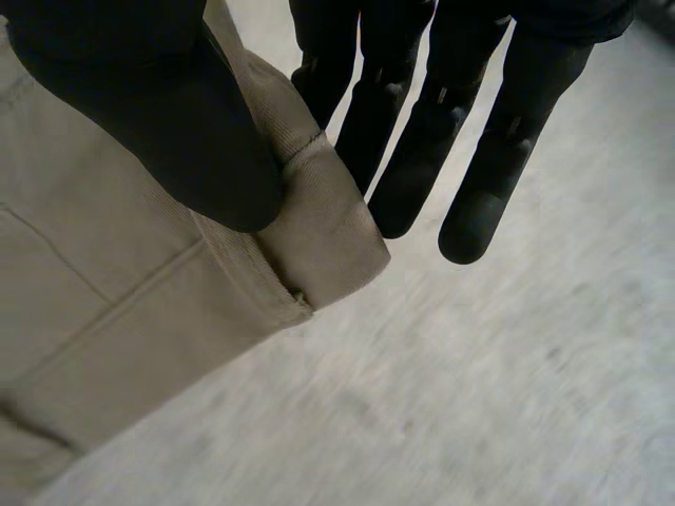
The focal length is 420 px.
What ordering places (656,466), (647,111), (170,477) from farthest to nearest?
(647,111) → (656,466) → (170,477)

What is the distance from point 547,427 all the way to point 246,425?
0.433m

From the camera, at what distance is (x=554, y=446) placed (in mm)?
595

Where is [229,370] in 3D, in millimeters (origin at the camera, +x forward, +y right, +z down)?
(524, -132, 153)

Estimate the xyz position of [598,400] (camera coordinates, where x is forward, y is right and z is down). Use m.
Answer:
(0.638, 0.411, 0.234)

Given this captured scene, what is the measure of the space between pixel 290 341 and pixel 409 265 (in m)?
0.221

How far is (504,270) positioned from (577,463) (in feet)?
0.975

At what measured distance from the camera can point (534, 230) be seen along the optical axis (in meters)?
0.725

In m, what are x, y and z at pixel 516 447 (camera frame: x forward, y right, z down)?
(0.580, 0.257, 0.279)

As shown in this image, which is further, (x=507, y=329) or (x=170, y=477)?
(x=507, y=329)

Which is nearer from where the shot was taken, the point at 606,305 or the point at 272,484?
the point at 272,484

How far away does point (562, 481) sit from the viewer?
22.79 inches

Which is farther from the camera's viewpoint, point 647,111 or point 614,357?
point 647,111

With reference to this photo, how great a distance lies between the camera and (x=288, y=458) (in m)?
0.501

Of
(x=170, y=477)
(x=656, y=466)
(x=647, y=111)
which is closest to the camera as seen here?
(x=170, y=477)

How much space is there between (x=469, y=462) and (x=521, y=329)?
0.714 feet

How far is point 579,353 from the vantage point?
65.9cm

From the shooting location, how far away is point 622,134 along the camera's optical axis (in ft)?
2.862

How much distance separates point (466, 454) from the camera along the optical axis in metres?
0.559

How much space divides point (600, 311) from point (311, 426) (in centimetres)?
52.4

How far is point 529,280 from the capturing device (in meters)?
0.687

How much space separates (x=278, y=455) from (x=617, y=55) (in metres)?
1.126

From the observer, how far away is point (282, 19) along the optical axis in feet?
2.571
